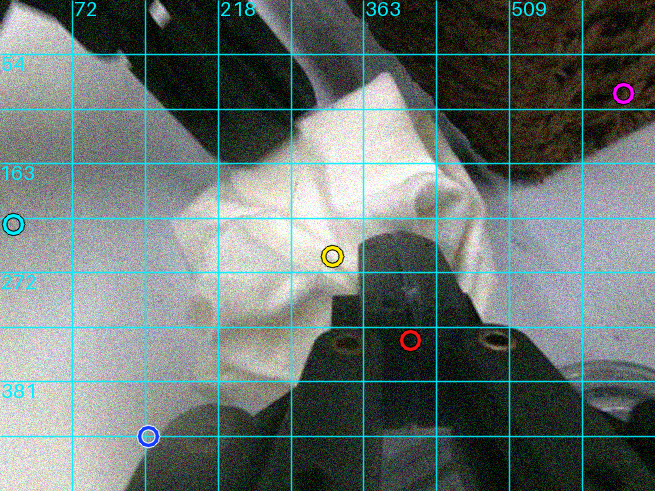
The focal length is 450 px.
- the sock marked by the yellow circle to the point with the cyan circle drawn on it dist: 5.7 inches
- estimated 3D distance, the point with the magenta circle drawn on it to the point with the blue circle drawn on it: 6.4 inches
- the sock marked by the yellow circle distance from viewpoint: 3.9 inches
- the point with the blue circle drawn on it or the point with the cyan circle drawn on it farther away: the point with the cyan circle drawn on it
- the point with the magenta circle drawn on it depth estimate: 4.6 inches
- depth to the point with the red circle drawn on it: 2.9 inches
